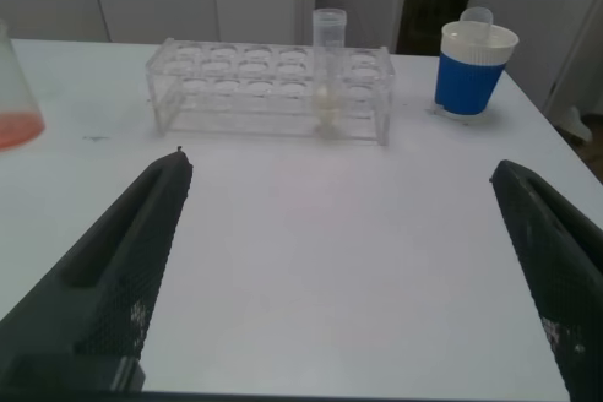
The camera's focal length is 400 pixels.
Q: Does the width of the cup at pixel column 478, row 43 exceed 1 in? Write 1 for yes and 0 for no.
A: 1
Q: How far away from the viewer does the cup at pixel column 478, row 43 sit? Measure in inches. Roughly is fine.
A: 16 in
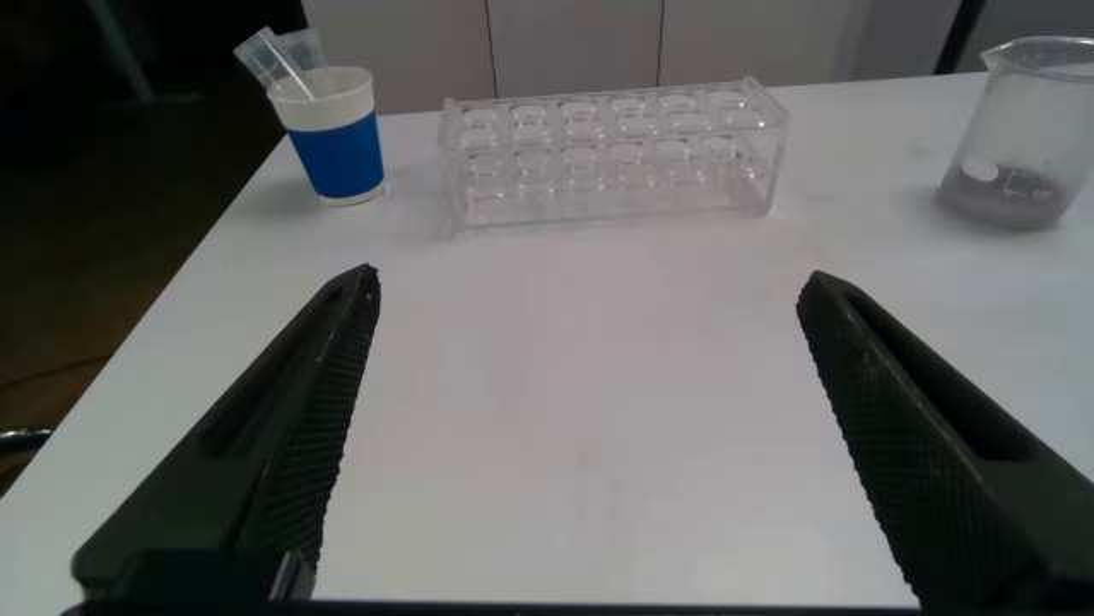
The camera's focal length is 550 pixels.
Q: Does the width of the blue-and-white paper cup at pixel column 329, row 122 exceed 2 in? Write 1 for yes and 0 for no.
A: 1
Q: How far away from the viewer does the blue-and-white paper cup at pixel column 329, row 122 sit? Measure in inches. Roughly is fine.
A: 16 in
